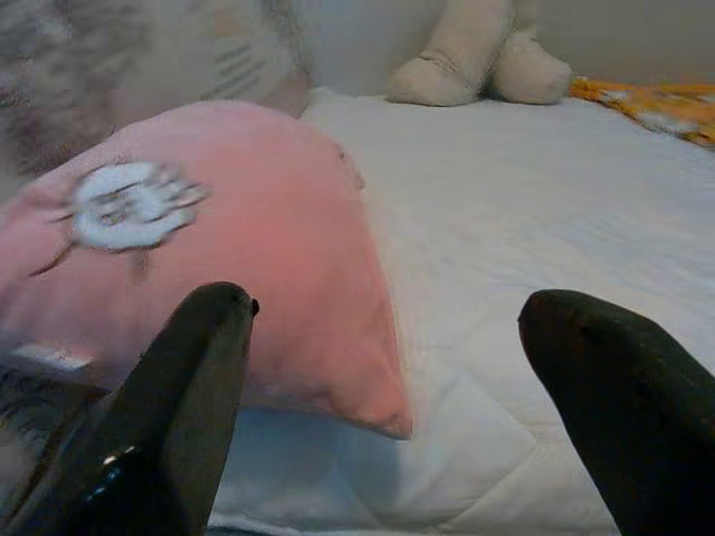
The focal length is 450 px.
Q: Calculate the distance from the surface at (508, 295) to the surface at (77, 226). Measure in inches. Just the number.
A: 14.6
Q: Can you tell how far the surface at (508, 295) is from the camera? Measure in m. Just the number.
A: 0.454
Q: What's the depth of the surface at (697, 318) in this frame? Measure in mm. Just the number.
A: 428
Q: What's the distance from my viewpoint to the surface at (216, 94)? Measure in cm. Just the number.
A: 70.4
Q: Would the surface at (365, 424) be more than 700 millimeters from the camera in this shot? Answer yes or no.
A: No
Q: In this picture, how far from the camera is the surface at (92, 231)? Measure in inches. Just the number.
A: 9.7
